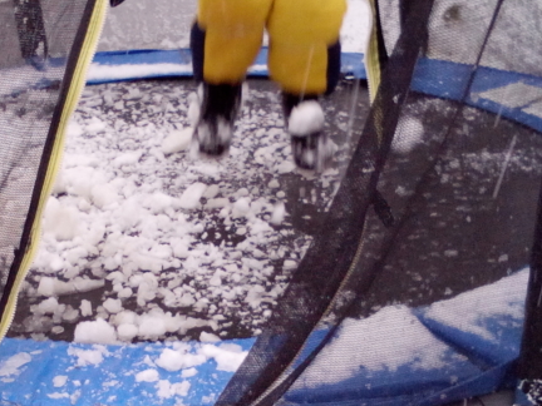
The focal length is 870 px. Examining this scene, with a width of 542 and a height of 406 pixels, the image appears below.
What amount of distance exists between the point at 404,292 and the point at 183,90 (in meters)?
1.81

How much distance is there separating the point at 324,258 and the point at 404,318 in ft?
0.54

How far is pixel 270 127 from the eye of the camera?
8.00 ft

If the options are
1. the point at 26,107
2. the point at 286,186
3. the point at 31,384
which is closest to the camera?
the point at 26,107

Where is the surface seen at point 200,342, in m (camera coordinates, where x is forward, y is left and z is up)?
(1.25, 0.10, -0.20)

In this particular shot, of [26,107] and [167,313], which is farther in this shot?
[167,313]

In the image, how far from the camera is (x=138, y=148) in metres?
2.25

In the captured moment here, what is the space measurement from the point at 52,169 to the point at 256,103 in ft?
5.59

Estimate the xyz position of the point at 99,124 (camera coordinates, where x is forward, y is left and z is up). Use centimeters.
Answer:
(242, 48, 22)

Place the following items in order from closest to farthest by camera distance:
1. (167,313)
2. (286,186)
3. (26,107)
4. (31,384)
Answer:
1. (26,107)
2. (31,384)
3. (167,313)
4. (286,186)

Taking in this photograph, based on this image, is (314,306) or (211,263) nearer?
(314,306)

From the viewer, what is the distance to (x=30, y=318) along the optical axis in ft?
4.65

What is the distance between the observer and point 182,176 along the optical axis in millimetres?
2061

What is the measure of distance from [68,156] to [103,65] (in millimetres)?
716

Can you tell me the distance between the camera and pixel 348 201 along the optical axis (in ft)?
3.16

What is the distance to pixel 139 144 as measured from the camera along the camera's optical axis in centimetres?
228

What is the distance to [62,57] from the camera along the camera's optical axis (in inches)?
37.4

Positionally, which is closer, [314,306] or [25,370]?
[314,306]

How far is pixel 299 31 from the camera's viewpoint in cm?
155

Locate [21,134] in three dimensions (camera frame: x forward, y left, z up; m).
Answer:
(0.95, 0.28, 0.08)

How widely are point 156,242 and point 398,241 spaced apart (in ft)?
2.53

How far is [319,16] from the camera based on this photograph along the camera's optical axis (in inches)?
60.5

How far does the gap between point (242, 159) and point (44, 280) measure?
0.78 meters
